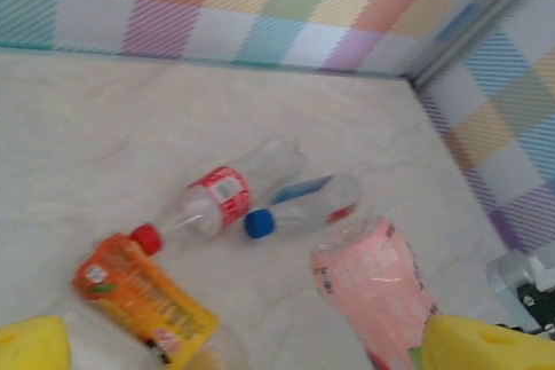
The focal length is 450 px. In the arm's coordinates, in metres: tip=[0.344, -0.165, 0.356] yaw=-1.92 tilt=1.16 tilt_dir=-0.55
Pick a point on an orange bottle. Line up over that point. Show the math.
Orange bottle: pixel (140, 299)
Where the gripper would land: below the image
Gap right in the image ≈ 0.034 m
Gap up in the image ≈ 0.115 m
Image right, in the arm's axes = (cos(yaw), sin(yaw)) = (cos(-1.92), sin(-1.92)) = (-0.342, -0.940)
Image up, in the arm's axes = (-sin(yaw), cos(yaw)) = (0.940, -0.342)
Move = gap right · image right + gap up · image up = 0.034 · (-0.342, -0.940) + 0.115 · (0.940, -0.342) = (0.096, -0.071) m
New position = tip + move = (0.344, -0.165) + (0.096, -0.071) = (0.440, -0.236) m
Length of the move = √(0.096² + (-0.071)²) = 0.119 m
Lined up before moving (within 0.02 m)? 0.119 ≥ 0.02, so no
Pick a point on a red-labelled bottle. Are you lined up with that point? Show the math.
Red-labelled bottle: pixel (220, 196)
Where the gripper would land: below the image
Gap right in the image ≈ 0.096 m
Gap up in the image ≈ 0.230 m
Image right, in the arm's axes = (cos(yaw), sin(yaw)) = (cos(-1.92), sin(-1.92)) = (-0.342, -0.940)
Image up, in the arm's axes = (-sin(yaw), cos(yaw)) = (0.940, -0.342)
Move = gap right · image right + gap up · image up = 0.096 · (-0.342, -0.940) + 0.230 · (0.940, -0.342) = (0.183, -0.169) m
New position = tip + move = (0.344, -0.165) + (0.183, -0.169) = (0.527, -0.334) m
Length of the move = √(0.183² + (-0.169)²) = 0.249 m
Lined up (within 0.02 m)? 0.249 ≥ 0.02, so no
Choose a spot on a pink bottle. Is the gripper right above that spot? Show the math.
Pink bottle: pixel (374, 289)
Where the gripper would land: below the image
Gap right in the image ≈ 0.149 m
Gap up in the image ≈ 0.086 m
Image right, in the arm's axes = (cos(yaw), sin(yaw)) = (cos(-1.92), sin(-1.92)) = (-0.342, -0.940)
Image up, in the arm's axes = (-sin(yaw), cos(yaw)) = (0.940, -0.342)
Move = gap right · image right + gap up · image up = 0.149 · (-0.342, -0.940) + 0.086 · (0.940, -0.342) = (0.030, -0.169) m
New position = tip + move = (0.344, -0.165) + (0.030, -0.169) = (0.374, -0.334) m
Length of the move = √(0.030² + (-0.169)²) = 0.172 m
Lined up (within 0.02 m)? 0.172 ≥ 0.02, so no
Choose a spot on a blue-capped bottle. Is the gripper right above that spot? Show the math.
Blue-capped bottle: pixel (306, 206)
Where the gripper would land: below the image
Gap right in the image ≈ 0.211 m
Gap up in the image ≈ 0.259 m
Image right, in the arm's axes = (cos(yaw), sin(yaw)) = (cos(-1.92), sin(-1.92)) = (-0.342, -0.940)
Image up, in the arm's axes = (-sin(yaw), cos(yaw)) = (0.940, -0.342)
Move = gap right · image right + gap up · image up = 0.211 · (-0.342, -0.940) + 0.259 · (0.940, -0.342) = (0.171, -0.287) m
New position = tip + move = (0.344, -0.165) + (0.171, -0.287) = (0.515, -0.452) m
Length of the move = √(0.171² + (-0.287)²) = 0.334 m
Lined up (within 0.02 m)? 0.334 ≥ 0.02, so no
